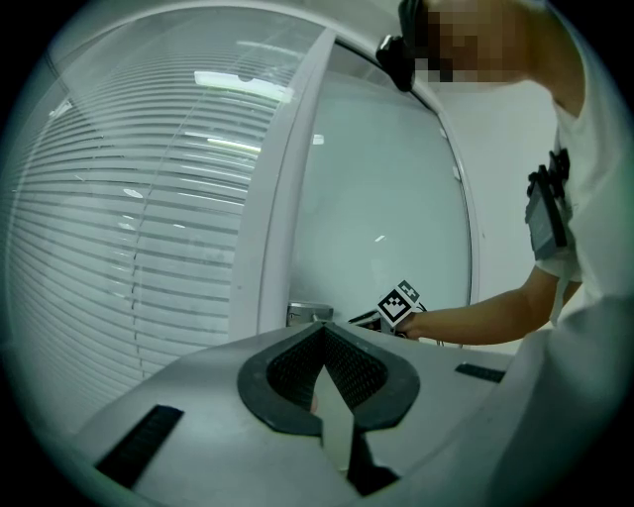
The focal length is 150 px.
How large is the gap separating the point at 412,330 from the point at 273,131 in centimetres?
47.3

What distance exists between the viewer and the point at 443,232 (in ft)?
1.71

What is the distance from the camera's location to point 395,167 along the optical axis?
1.454 ft

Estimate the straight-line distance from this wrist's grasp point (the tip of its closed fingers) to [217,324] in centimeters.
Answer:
17.2

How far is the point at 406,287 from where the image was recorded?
295mm

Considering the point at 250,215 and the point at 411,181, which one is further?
the point at 411,181

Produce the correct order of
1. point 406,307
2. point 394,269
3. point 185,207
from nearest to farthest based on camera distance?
1. point 185,207
2. point 406,307
3. point 394,269

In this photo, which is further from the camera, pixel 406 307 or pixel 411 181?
pixel 411 181

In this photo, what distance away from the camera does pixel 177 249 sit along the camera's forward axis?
16.0cm

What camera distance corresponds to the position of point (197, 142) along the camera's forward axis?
0.560 ft

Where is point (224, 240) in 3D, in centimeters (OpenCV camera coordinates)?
(-12.7, -1.7, 18.5)

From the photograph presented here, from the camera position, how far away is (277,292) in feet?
0.74

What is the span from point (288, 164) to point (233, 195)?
4.68 inches

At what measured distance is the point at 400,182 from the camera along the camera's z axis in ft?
1.45

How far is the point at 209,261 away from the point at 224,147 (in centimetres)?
18.3

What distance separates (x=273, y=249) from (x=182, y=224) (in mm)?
139

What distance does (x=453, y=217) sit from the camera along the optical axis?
0.58 m

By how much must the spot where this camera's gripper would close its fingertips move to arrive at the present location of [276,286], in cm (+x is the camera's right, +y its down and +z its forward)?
(-7.1, 0.0, 11.7)

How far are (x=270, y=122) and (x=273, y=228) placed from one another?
0.645 ft

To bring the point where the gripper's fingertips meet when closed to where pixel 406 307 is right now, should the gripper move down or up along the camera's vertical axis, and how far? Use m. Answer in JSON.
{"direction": "down", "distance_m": 0.057}

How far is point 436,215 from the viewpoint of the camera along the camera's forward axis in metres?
0.51

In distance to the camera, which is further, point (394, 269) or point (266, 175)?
point (394, 269)

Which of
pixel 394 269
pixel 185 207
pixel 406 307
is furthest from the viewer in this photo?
pixel 394 269

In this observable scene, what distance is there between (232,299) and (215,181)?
6.77 inches

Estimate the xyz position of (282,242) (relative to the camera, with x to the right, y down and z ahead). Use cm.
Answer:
(-5.5, -1.7, 23.7)

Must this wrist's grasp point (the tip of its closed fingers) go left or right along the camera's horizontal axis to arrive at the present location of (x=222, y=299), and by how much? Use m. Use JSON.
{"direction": "left", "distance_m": 0.140}

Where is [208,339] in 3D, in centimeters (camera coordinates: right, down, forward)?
(-15.6, 12.4, 17.0)
